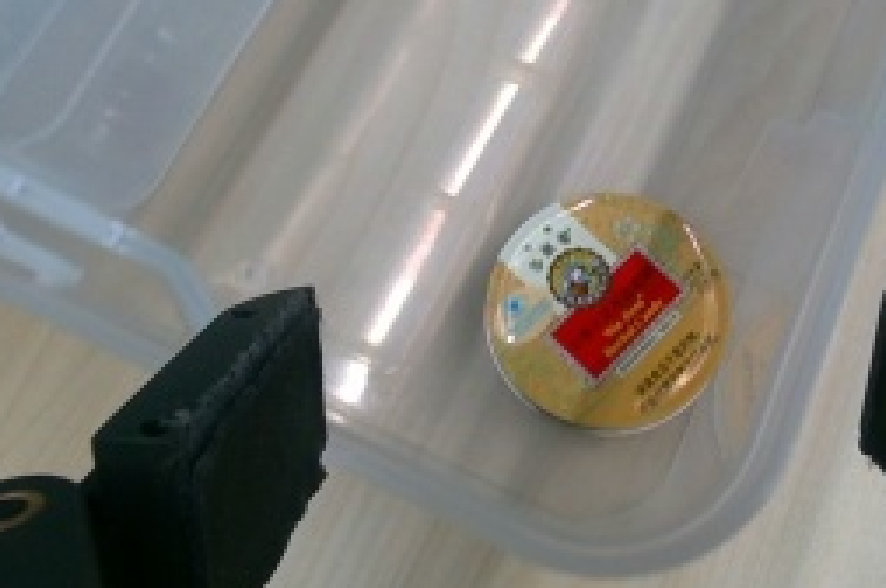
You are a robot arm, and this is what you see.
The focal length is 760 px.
**Question:** need width of the round candy tin at pixel column 607, row 295
**Answer:** about 6.8 cm

